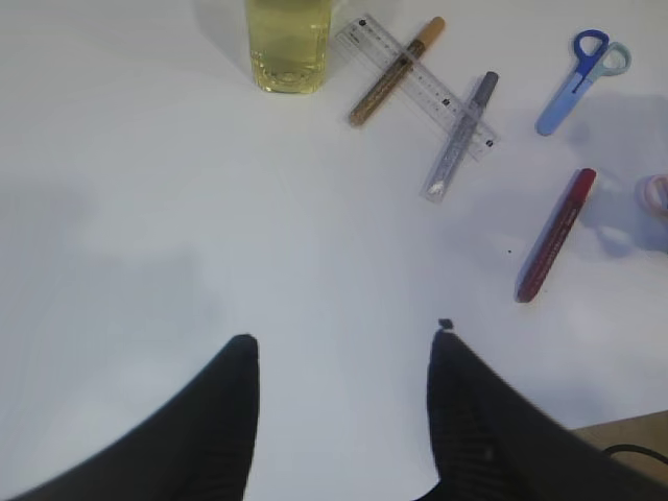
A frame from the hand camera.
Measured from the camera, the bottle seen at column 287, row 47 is 37.4 cm away.
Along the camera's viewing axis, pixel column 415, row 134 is 43.3 cm out.
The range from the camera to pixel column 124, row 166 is 40.3 cm.
